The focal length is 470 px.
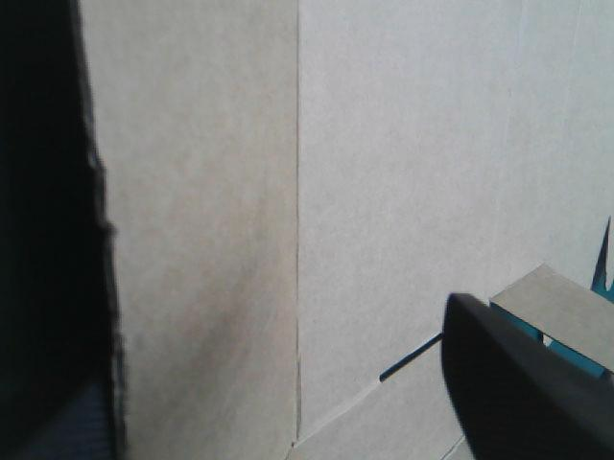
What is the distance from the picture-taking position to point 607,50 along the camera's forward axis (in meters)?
0.381

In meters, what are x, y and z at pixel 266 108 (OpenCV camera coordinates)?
(-0.012, -0.033, 0.159)

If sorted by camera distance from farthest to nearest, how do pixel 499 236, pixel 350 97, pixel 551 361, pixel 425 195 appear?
1. pixel 499 236
2. pixel 425 195
3. pixel 350 97
4. pixel 551 361

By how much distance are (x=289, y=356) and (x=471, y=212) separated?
0.145 m

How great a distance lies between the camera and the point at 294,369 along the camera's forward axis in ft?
0.625

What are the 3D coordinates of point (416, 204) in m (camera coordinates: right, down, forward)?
(0.056, -0.001, 0.234)

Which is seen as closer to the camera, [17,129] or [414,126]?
[17,129]

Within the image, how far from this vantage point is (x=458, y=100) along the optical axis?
243 millimetres

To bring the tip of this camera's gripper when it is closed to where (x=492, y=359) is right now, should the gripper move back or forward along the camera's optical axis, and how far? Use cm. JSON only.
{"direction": "back", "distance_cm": 2.8}

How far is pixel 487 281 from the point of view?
0.303 metres

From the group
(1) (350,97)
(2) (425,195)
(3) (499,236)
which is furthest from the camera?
(3) (499,236)

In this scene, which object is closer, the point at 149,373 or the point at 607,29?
the point at 149,373

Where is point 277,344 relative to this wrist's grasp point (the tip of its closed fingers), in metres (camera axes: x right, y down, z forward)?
(-0.011, 0.020, 0.058)

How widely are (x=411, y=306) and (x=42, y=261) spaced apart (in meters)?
0.182

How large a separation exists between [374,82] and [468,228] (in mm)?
120

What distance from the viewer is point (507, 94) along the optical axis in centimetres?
27.8

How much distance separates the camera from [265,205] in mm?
162

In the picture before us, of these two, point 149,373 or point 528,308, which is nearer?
point 149,373

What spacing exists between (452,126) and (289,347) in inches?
5.49

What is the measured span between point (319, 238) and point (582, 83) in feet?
0.920

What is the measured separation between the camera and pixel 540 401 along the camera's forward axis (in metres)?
0.075

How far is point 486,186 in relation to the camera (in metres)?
0.279

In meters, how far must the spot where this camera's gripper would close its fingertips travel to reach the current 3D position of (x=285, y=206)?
0.061

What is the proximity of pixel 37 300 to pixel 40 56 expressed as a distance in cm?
5.8

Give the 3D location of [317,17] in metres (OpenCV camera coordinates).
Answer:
(0.005, -0.066, 0.167)

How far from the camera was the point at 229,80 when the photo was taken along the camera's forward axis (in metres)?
0.147

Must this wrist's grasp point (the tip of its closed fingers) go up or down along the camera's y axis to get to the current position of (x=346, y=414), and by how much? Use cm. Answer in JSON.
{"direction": "down", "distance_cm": 6.7}
